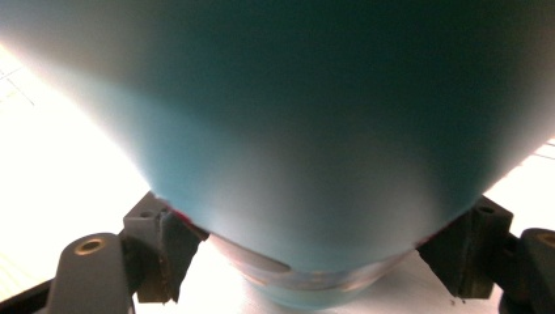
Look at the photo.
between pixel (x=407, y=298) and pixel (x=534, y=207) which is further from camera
pixel (x=534, y=207)
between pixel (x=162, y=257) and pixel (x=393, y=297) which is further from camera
pixel (x=393, y=297)
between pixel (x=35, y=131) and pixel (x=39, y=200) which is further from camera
pixel (x=35, y=131)
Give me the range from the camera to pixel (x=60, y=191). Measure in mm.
about 180 millimeters
